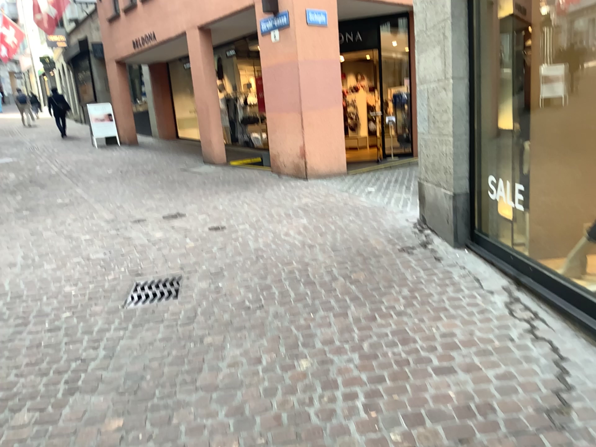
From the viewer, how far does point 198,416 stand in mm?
2238

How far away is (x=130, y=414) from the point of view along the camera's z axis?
2295 mm

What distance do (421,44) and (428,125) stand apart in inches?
29.3

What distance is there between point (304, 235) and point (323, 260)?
765 millimetres

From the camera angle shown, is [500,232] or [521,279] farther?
[500,232]

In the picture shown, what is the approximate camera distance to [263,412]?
7.31ft

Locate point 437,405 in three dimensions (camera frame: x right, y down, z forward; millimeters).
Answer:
(629, 788, 2150)

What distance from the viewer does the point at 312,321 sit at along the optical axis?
120 inches

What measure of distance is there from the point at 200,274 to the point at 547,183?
293 centimetres

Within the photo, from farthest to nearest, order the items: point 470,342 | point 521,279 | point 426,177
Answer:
point 426,177 > point 521,279 > point 470,342

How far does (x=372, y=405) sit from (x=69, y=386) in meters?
1.55

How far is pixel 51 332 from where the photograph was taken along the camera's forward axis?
3.17 m

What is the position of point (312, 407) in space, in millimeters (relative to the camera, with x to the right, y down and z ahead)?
(86, 825, 2223)

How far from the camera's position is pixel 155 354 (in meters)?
2.82

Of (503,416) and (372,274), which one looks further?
(372,274)

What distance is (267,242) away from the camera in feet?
15.5

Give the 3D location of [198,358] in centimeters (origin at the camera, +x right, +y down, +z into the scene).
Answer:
(-52, 74, 273)

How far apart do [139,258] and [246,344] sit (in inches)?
83.9

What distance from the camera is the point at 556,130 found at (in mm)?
3947

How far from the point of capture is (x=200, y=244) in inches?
191

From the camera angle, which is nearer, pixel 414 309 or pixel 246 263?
pixel 414 309

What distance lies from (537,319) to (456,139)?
5.48 ft

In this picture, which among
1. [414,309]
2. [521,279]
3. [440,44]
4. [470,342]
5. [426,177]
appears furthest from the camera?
[426,177]
